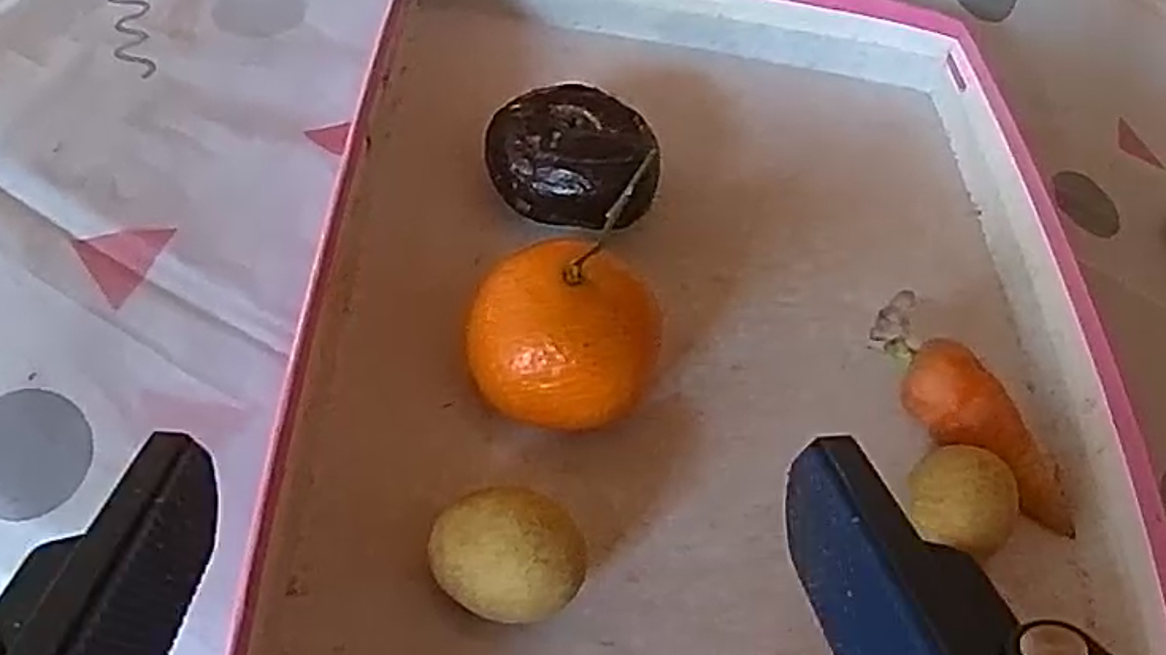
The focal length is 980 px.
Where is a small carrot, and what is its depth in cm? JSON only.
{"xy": [982, 422], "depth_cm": 20.4}
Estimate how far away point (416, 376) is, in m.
0.213
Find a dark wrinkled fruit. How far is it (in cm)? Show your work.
Pixel: (570, 156)
Endpoints: (484, 157), (659, 157)
Apparent size = 659 − 484 = 175 px
True size ≈ 4.3 cm
Depth = focal length × true size / apparent size = 980 × 4.3 / 175 = 24.1 cm
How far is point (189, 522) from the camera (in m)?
0.102
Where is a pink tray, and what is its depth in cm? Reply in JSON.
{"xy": [375, 455], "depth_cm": 19.7}
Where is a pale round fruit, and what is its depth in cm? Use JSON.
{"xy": [506, 555], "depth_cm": 16.3}
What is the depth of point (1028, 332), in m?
0.239
